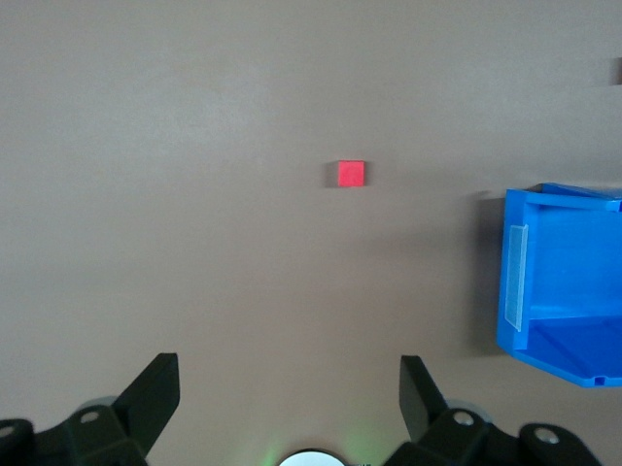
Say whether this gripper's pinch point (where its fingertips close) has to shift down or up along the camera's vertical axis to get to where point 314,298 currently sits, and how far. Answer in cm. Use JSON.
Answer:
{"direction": "down", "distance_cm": 3.7}

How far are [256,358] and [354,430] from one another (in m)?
0.221

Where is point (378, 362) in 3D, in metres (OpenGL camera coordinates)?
(0.109, -0.212, -0.634)

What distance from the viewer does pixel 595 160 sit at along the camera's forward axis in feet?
1.782

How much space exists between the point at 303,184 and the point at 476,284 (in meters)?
0.315

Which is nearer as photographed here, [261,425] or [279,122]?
[279,122]

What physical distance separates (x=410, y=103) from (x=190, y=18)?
330 mm

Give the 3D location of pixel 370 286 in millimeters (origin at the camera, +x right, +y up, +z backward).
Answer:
(91, -80, -603)

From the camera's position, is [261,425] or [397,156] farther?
[261,425]

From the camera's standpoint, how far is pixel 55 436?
10.4 centimetres

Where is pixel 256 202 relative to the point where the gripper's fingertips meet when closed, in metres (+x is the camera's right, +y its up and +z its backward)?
(-0.078, 0.116, -0.415)

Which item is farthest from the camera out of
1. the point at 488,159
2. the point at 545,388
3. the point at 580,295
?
the point at 545,388

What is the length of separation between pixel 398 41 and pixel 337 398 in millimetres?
574

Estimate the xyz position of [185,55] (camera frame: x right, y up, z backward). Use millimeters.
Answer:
(-184, 259, -533)

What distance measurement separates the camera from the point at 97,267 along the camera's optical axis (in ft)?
2.013

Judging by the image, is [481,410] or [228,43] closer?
[228,43]

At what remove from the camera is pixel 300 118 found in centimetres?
54.8

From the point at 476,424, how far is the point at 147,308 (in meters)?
0.621

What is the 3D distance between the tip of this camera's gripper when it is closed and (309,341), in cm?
47.9

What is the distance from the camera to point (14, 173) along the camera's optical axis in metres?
0.582

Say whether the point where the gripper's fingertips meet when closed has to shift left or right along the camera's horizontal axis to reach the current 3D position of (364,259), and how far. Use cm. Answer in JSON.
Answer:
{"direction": "right", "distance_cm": 9.0}

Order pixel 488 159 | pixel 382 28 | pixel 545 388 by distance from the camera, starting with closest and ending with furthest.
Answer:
pixel 382 28 < pixel 488 159 < pixel 545 388

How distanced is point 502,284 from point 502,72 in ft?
1.006

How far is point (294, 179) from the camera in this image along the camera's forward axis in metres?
0.569

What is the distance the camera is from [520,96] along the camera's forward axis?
527 mm

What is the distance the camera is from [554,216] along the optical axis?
56.7 centimetres

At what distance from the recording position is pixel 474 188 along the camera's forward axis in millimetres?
560
